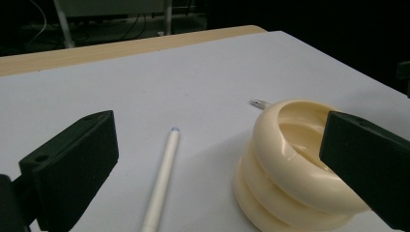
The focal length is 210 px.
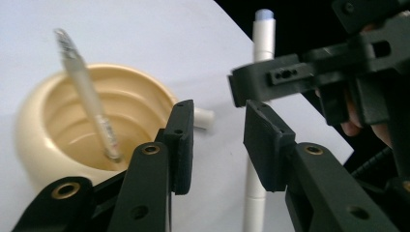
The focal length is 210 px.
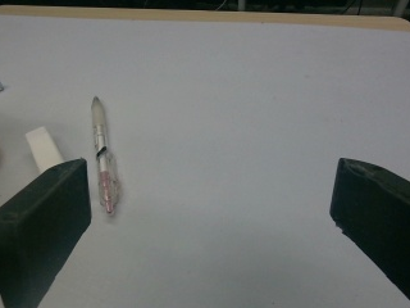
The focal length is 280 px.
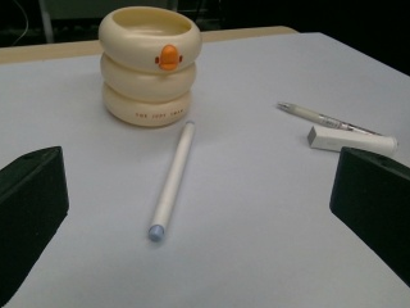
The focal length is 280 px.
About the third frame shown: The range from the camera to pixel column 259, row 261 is 17.0 cm.
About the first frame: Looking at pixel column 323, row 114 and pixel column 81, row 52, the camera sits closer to pixel column 323, row 114.
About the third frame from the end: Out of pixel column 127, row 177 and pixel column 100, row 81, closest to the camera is pixel column 127, row 177.
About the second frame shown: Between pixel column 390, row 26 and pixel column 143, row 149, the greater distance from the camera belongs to pixel column 390, row 26.
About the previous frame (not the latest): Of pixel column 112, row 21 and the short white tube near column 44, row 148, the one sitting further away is pixel column 112, row 21.
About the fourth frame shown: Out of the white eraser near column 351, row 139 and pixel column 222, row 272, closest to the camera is pixel column 222, row 272.
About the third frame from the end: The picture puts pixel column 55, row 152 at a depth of 10.3 cm.
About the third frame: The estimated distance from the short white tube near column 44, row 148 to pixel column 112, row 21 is 29.9 cm.
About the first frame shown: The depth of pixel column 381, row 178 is 7.0 cm.
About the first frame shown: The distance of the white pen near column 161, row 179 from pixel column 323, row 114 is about 16.8 cm.
